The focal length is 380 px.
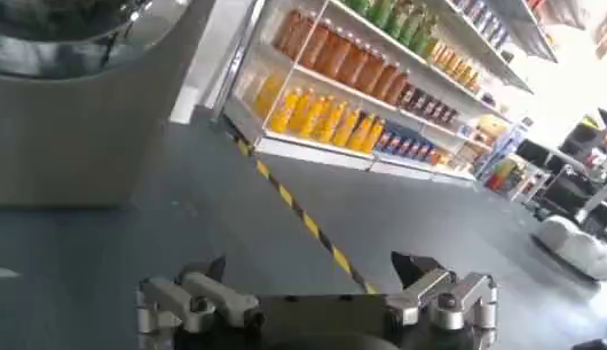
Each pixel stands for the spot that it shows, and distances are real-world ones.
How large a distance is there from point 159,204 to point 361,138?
52.10 inches

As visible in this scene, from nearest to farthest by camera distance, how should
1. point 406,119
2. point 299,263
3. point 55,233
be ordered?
point 55,233, point 299,263, point 406,119

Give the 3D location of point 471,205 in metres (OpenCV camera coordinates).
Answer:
(1.382, 0.254, 3.153)

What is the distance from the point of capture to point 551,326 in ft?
6.003

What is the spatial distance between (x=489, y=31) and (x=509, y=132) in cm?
157.2

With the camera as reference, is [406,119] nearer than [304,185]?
No

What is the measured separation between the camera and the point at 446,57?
7.168 ft

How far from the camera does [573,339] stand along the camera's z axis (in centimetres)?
183.0

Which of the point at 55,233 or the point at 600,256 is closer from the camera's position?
the point at 55,233

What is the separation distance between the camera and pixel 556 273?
2660 mm

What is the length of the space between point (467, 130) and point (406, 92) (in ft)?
3.877

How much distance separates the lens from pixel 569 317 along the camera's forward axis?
207.4 cm

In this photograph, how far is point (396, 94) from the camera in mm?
2110

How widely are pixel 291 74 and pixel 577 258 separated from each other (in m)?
2.681

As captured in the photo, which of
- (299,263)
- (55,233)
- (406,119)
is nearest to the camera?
(55,233)

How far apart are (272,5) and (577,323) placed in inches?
88.13

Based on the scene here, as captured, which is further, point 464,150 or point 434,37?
point 464,150

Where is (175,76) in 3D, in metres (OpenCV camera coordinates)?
(-0.275, -0.212, 0.807)

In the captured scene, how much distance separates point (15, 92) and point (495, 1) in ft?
8.033

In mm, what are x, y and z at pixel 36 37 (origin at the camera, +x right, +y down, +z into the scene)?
(-440, -226, 605)

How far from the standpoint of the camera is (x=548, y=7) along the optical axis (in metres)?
2.633

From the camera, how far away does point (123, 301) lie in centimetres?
74.2

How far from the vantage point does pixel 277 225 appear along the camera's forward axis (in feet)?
4.305
